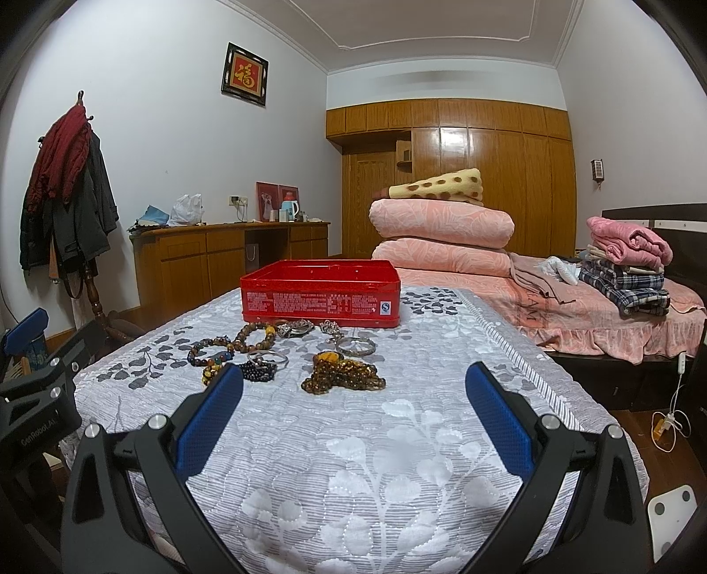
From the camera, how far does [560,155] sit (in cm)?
243.7

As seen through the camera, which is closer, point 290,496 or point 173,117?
point 290,496

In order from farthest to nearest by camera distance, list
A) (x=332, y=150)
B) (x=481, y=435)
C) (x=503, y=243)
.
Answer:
(x=332, y=150), (x=503, y=243), (x=481, y=435)

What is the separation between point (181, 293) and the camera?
1.492 meters

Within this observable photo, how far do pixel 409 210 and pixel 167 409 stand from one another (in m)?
1.115

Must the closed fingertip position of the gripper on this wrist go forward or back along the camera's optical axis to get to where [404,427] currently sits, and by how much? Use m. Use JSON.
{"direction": "forward", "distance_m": 0.052}

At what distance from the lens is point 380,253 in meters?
1.212

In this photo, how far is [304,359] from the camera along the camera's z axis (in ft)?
0.963

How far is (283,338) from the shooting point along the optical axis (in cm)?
34.9

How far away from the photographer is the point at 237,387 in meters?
0.103

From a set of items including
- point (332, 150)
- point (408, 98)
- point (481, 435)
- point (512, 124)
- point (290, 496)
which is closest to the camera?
point (290, 496)

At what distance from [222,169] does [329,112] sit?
228.1cm

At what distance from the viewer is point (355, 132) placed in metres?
3.443

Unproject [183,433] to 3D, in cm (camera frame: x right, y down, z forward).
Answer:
(-5.1, 4.3, 6.0)

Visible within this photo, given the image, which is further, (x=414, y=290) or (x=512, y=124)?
(x=512, y=124)

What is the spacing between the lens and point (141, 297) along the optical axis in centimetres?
151.9

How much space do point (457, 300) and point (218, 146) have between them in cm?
246.2

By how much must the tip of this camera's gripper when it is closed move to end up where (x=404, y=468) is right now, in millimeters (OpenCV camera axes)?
(30, 75, 12)

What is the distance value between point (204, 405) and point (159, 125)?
235.2 cm

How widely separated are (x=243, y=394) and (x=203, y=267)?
1.707 metres

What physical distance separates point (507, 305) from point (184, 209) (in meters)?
1.920

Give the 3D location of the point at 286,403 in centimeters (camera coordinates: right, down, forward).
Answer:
(-5.8, 9.6, 21.2)

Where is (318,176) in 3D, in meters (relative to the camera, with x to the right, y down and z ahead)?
(-0.511, -1.600, 3.588)

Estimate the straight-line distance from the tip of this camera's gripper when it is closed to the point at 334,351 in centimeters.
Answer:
17.9

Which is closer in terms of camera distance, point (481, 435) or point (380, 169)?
point (481, 435)

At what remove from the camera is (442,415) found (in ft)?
0.631

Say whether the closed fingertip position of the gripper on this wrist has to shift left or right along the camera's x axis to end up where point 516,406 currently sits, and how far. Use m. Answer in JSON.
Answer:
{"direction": "right", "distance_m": 0.052}
